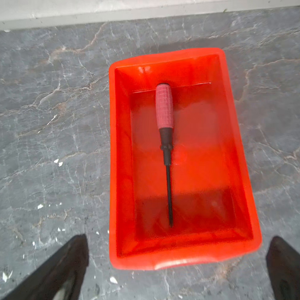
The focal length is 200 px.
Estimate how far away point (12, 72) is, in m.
0.302
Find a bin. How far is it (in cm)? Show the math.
Position in the image: (117, 149)
Edge pixels: (110, 167), (243, 150)
Size in the image = √((243 − 110)² + (167 − 150)²) = 134 px
Real size ≈ 12.7 cm
Distance from the camera = focal length × real size ÷ size in the image = 200 × 12.7 ÷ 134 = 19.0 cm
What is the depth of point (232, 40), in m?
0.301
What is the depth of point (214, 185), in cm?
24.0
